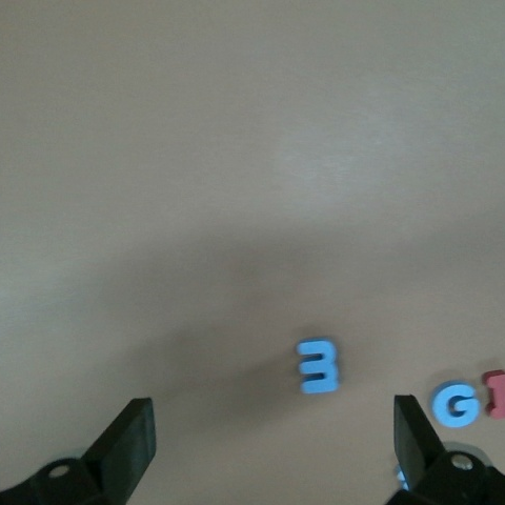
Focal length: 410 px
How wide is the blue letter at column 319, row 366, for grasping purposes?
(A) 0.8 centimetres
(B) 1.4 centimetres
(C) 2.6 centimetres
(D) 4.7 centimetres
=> C
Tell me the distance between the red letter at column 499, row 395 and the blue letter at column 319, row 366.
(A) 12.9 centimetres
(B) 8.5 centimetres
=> A
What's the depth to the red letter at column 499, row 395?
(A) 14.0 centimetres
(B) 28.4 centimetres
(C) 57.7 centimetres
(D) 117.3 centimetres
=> B
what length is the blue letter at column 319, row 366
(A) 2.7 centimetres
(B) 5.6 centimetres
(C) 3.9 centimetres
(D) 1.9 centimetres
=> C
